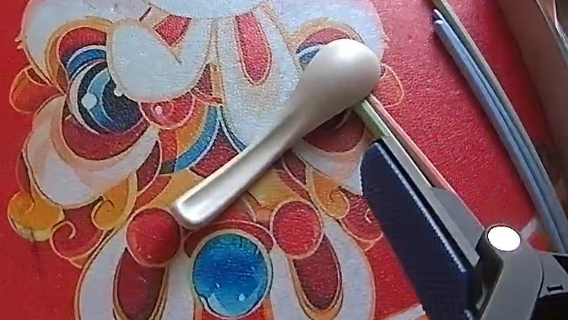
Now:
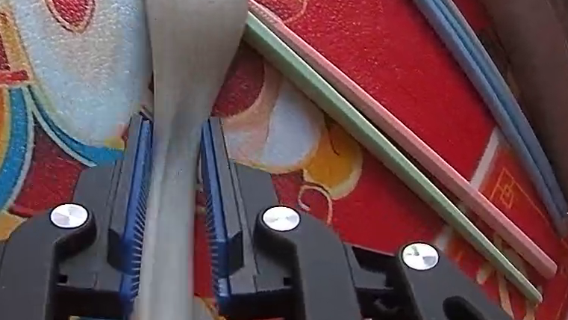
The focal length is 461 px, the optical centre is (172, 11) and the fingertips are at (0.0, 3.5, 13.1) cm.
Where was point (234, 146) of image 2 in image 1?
[330, 169]
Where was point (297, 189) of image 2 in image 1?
[365, 207]
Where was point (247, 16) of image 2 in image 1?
[359, 96]
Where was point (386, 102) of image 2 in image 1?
[443, 171]
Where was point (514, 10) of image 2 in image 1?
out of view
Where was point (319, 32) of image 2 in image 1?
[406, 117]
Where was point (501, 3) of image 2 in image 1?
[561, 127]
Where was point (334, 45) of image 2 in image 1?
[415, 127]
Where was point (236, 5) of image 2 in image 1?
[361, 92]
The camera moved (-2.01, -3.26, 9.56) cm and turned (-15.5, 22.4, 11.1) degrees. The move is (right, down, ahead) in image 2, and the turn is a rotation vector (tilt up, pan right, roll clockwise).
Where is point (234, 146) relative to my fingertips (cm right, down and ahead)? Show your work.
Same point in image 1: (330, 169)
Lens distortion: too large to triangulate
Estimated depth: about 13.7 cm
Right of the camera = (x - centre x) * depth / focal length = (234 - 172) * 13.7 / 461 = 1.8 cm
Down from the camera = (y - centre y) * depth / focal length = (146 - 11) * 13.7 / 461 = 4.0 cm
Offset = (right, down, depth) - fingertips = (1.8, 4.0, 13.7) - (0.0, 3.5, 13.1) = (1.8, 0.5, 0.6) cm
Between the fingers? yes
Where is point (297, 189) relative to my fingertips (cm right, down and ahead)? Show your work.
Same point in image 1: (365, 207)
Lens distortion: too large to triangulate
Estimated depth: about 13.6 cm
Right of the camera: about 4.0 cm
Down from the camera: about 5.7 cm
Offset = (right, down, depth) - fingertips = (4.0, 5.7, 13.6) - (0.0, 3.5, 13.1) = (4.0, 2.2, 0.5) cm
Between the fingers? no
